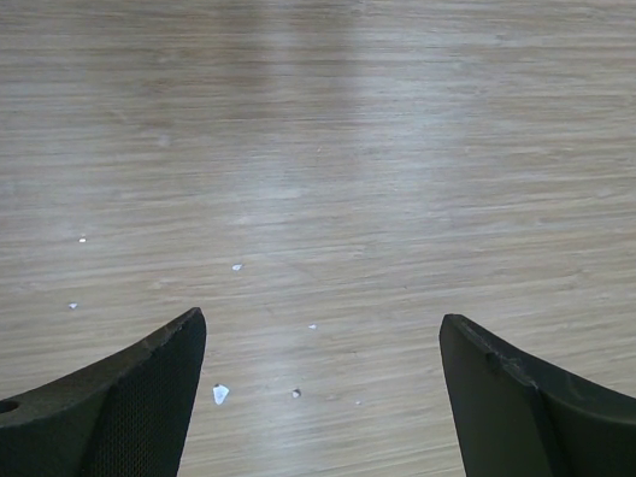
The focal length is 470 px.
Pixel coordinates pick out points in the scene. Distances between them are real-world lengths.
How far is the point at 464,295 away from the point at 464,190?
7.1cm

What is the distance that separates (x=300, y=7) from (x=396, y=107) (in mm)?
60

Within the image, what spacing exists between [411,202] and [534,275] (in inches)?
4.08

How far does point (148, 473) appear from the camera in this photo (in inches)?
3.90

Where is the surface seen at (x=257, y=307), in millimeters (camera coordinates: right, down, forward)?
(-33, 38, 258)

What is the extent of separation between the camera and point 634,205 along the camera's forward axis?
0.902ft

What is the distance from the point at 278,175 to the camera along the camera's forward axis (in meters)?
0.224

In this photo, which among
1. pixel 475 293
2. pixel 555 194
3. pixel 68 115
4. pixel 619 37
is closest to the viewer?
pixel 68 115

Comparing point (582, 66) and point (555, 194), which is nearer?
point (582, 66)

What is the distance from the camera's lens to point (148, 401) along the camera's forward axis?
0.329 ft

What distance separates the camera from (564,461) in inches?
2.71

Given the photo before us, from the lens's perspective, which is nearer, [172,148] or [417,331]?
[172,148]

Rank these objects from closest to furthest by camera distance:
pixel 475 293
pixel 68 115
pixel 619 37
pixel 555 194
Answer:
pixel 68 115, pixel 619 37, pixel 555 194, pixel 475 293

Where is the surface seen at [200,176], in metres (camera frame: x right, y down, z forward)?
(-0.053, -0.028, 0.216)

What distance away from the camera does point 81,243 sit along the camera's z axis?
22.1 cm

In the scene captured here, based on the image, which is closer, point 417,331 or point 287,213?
point 287,213

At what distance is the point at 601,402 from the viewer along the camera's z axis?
0.239 ft

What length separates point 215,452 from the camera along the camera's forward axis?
1.010 ft

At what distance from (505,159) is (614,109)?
6.3 cm

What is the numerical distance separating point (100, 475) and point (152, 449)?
0.024 metres

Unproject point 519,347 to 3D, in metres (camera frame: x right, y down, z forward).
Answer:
(0.139, 0.075, 0.317)

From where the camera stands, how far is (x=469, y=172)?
242mm

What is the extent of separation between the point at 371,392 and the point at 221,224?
15.7cm
